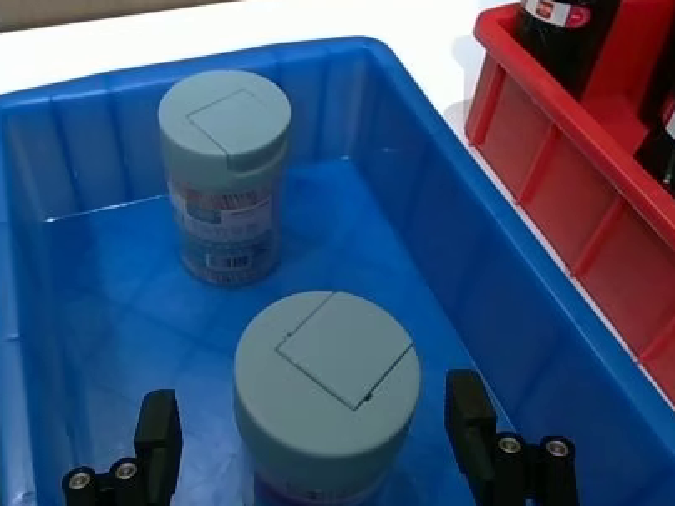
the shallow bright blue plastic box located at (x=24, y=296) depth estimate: 20 cm
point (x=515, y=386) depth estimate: 25 cm
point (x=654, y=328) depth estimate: 27 cm
